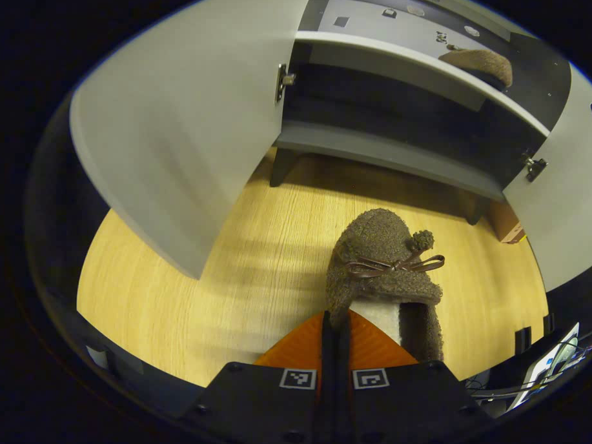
How far back from the lens is the surface at 234,336? Answer in m. Just the number.

0.223

Say the depth of the surface at 206,328. Answer in m. Just the number.

0.227

Is distance camera to the surface at 301,91 smaller than 0.23 m? Return a boolean.

false

Is the surface at 508,265 more than 0.1 m from where the picture was taken? Return a boolean.

true

